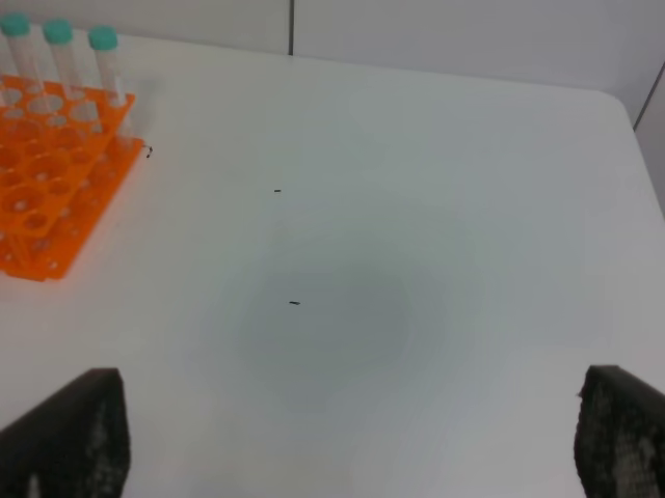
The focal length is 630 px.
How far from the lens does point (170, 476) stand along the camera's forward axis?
1.246 feet

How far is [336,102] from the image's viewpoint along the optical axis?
640 millimetres

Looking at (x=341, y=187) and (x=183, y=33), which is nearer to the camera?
(x=341, y=187)

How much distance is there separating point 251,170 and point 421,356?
229mm

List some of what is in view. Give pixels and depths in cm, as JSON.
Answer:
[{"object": "rack", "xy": [52, 198], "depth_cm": 45.1}]

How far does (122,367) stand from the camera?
425mm

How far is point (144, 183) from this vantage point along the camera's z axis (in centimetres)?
54.0

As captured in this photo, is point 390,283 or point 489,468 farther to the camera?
point 390,283

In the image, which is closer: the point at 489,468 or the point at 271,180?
the point at 489,468

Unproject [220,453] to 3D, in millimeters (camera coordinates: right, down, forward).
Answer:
(-70, 126, 392)

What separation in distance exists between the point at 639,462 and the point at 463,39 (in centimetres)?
62.0

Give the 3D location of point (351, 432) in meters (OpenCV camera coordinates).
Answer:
(0.011, 0.117, 0.408)

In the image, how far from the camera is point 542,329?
0.475 meters

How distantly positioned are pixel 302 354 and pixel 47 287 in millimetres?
192

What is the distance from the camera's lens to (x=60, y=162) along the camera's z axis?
47.8cm

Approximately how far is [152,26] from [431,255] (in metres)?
0.403

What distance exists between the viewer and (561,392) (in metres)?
0.440

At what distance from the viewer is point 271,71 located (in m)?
0.666
